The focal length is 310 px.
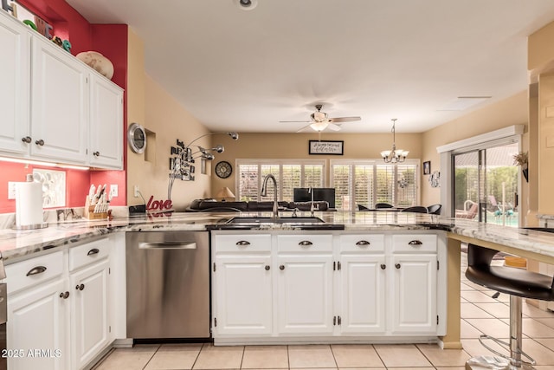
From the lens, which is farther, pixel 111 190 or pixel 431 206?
pixel 431 206

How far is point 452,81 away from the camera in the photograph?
14.4ft

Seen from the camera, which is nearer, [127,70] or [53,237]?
[53,237]

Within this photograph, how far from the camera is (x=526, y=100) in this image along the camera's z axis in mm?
4684

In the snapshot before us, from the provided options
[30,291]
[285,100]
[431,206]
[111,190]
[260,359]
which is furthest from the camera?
[431,206]

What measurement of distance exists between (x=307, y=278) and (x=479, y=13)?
8.88 feet

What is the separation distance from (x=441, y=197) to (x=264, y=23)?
20.6ft

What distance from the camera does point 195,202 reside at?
551 cm

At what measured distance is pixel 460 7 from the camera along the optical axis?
258cm

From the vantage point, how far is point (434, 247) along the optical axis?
7.29ft

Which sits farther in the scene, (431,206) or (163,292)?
(431,206)

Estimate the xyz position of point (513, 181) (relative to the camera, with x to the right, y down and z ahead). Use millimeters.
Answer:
(3979, -58, 5148)

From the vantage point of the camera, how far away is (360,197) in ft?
28.0

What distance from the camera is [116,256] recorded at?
221 centimetres

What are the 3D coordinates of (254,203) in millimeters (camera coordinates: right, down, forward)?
(-372, 307, 5168)

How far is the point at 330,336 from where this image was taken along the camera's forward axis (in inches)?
89.0

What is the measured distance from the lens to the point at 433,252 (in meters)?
2.22

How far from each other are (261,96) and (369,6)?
2738mm

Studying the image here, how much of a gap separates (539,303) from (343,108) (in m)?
4.09

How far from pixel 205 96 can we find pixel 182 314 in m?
3.77

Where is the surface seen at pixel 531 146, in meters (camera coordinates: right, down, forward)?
(2.76, -0.41, 3.31)

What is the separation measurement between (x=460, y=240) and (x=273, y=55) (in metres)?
2.69

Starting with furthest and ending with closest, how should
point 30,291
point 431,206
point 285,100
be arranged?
point 431,206 → point 285,100 → point 30,291
